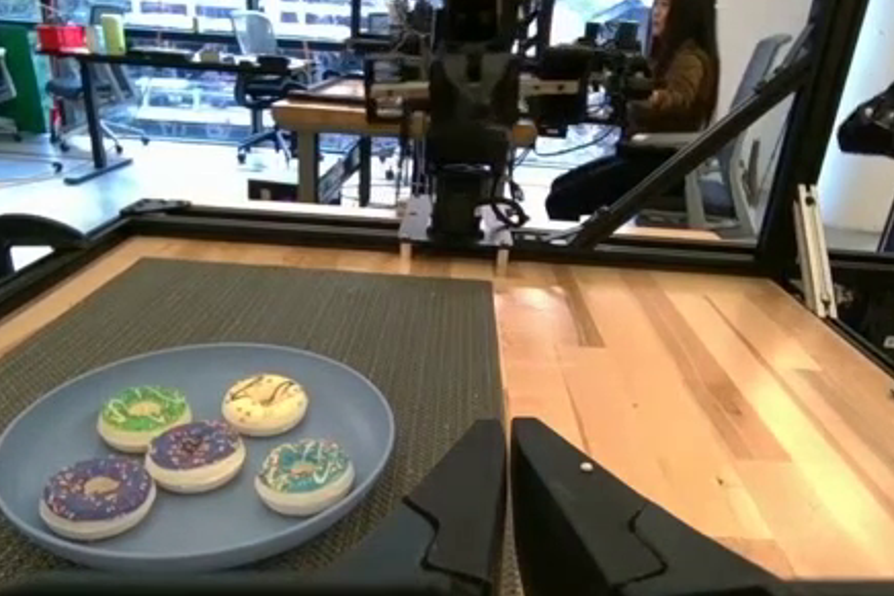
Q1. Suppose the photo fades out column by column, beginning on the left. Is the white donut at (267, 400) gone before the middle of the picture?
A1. Yes

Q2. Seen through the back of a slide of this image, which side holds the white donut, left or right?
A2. Right

